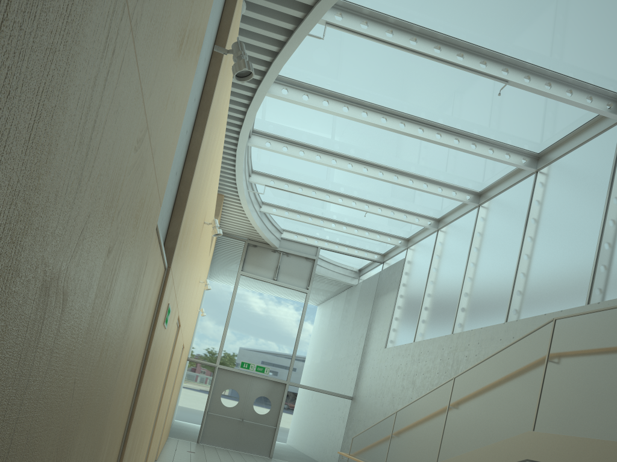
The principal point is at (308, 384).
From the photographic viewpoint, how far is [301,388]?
1426 centimetres

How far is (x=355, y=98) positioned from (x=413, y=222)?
4.32m

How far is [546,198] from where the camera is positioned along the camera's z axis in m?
7.76

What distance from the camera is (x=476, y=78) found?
6.53 m

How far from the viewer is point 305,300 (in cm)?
1429

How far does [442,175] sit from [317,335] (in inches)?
236

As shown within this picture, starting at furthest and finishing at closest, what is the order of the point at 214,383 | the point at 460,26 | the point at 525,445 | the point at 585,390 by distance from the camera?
the point at 214,383, the point at 460,26, the point at 525,445, the point at 585,390

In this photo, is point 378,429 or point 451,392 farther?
point 378,429

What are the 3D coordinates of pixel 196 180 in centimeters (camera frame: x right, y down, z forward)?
(-74, -135, 339)

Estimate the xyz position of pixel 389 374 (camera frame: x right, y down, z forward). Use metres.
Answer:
(1.94, -0.23, 12.23)

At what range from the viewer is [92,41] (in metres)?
0.85

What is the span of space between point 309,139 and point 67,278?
28.9 ft

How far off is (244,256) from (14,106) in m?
13.7

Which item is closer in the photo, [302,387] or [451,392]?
[451,392]

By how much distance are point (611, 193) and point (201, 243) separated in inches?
203

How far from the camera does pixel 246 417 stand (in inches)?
550

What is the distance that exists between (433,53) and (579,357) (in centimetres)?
415

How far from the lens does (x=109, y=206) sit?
1.24 m

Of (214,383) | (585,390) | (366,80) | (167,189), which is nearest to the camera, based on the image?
(167,189)

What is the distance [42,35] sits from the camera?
67cm

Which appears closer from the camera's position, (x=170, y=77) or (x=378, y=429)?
(x=170, y=77)

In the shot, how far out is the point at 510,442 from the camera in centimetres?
462

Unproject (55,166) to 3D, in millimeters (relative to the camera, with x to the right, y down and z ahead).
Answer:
(-406, -349, 821)
